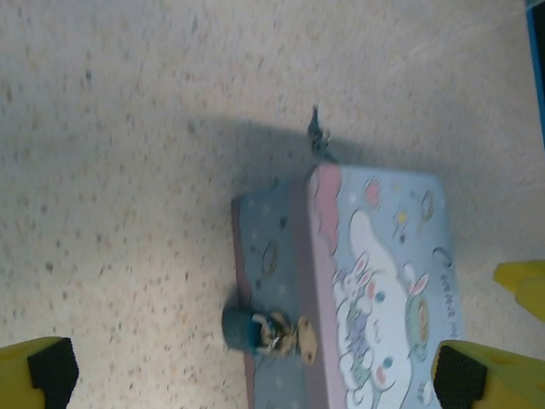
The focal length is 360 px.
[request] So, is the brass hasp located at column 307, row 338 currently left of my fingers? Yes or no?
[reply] No
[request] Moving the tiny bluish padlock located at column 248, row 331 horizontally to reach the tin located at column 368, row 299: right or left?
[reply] Right
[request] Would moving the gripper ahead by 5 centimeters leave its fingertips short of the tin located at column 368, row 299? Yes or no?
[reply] Yes
